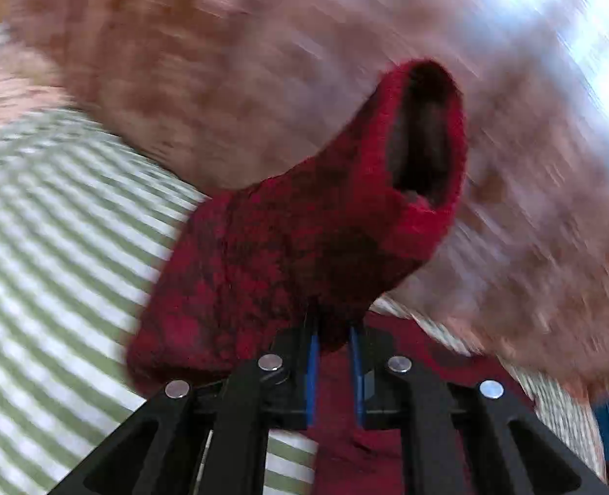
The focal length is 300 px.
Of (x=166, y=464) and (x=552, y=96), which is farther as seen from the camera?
(x=552, y=96)

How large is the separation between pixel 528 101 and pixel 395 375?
1.052ft

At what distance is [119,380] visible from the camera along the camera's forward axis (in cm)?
18.0

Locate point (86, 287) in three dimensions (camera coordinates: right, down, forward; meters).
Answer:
(-0.193, 0.038, 0.212)

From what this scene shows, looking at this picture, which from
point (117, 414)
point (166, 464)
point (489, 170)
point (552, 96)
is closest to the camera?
point (166, 464)

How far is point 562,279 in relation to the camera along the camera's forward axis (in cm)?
34.9

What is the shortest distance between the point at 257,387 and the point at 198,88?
33.2 centimetres

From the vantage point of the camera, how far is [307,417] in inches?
2.48

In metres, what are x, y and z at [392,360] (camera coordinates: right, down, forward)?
(0.023, 0.031, 0.075)

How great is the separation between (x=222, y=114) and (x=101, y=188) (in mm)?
167

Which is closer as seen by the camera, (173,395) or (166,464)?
(166,464)

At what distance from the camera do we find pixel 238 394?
0.214ft

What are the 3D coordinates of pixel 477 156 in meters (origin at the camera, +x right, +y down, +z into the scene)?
(0.188, -0.098, 0.277)

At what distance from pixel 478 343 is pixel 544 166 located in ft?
1.101

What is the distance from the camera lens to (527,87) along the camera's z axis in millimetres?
213

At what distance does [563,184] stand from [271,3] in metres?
0.410

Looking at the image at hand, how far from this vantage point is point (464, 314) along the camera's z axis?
0.471 meters

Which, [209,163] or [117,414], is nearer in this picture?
[117,414]

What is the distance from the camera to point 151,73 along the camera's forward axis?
11.06 inches

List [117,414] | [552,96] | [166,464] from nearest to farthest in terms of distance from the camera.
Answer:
[166,464]
[117,414]
[552,96]

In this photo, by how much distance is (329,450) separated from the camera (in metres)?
0.206

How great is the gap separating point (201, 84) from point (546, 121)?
405 mm

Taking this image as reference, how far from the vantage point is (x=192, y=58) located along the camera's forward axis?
26.6 cm
